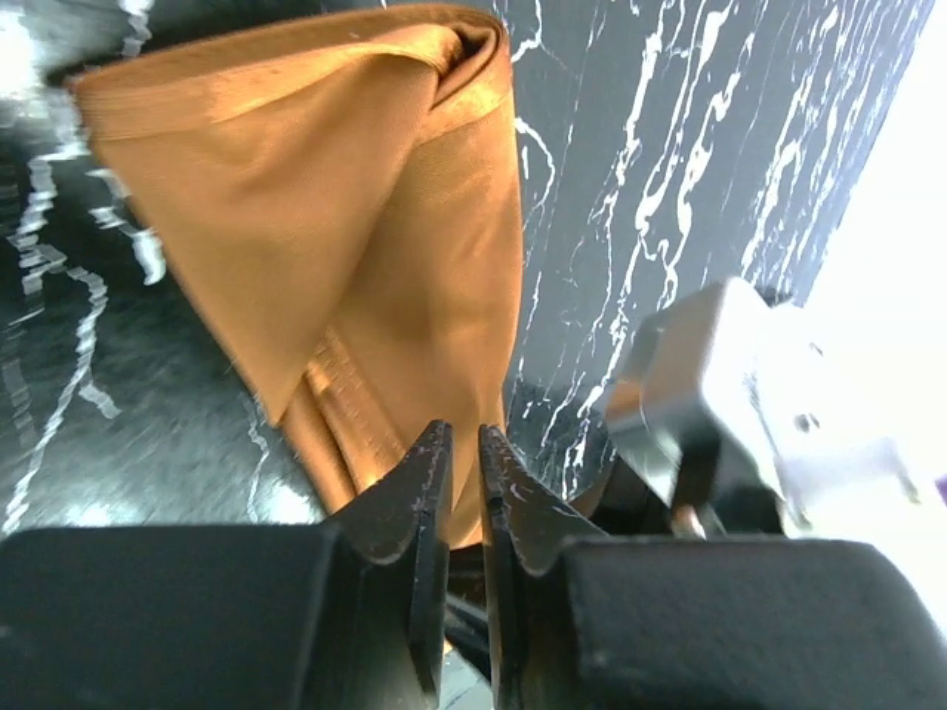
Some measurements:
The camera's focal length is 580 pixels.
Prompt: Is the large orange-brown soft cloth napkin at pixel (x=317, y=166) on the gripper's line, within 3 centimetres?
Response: No

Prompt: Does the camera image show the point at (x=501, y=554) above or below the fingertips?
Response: Below

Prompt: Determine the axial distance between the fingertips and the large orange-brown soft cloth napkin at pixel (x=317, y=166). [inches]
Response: 1.2 inches

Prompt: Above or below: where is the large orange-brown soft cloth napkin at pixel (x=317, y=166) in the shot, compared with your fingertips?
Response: Above

